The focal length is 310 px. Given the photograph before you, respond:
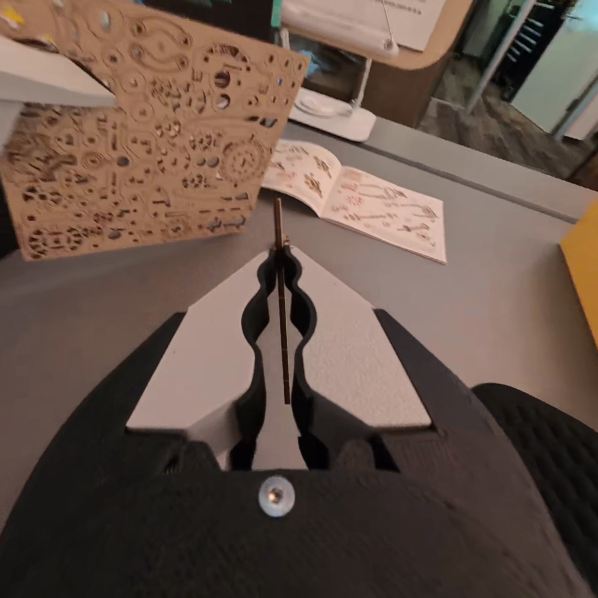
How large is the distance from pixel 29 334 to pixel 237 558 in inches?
9.43

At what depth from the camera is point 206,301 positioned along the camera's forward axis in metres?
0.098

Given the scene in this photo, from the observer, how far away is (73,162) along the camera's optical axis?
0.560ft

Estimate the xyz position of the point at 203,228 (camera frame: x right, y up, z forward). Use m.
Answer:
(-0.089, 0.066, 0.280)

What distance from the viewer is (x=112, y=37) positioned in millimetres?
138

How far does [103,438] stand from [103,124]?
17.9 cm

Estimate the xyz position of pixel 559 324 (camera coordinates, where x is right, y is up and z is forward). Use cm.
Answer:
(26.8, -2.4, 34.5)

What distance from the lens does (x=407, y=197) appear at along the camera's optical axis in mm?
439

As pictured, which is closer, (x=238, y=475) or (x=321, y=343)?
(x=238, y=475)

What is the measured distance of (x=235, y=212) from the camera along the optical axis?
291mm

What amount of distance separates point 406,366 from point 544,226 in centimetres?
53.6

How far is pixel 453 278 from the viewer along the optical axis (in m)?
0.354

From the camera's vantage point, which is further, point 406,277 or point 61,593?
point 406,277

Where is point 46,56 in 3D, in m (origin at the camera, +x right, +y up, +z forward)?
(-0.111, 0.107, 0.123)

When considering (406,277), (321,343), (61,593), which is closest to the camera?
(61,593)

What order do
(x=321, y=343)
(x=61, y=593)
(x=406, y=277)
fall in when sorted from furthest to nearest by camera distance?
(x=406, y=277)
(x=321, y=343)
(x=61, y=593)

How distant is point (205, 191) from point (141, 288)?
95mm

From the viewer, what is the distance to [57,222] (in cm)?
19.1

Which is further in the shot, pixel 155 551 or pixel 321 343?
pixel 321 343

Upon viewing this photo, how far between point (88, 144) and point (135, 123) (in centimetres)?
3.0

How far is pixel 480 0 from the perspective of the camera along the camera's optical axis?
4.265 m

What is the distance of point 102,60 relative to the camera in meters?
0.143

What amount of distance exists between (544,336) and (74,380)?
40.9 centimetres
